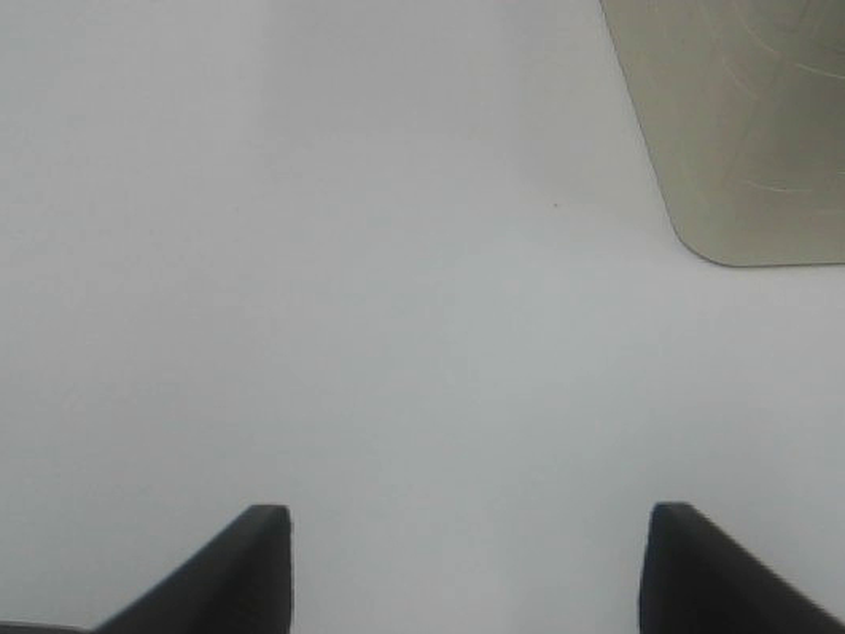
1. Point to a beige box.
(818, 129)
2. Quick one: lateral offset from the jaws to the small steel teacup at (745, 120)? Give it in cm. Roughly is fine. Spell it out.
Not in the image.
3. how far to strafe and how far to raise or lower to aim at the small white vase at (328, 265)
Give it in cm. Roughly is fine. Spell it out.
No small white vase in view.
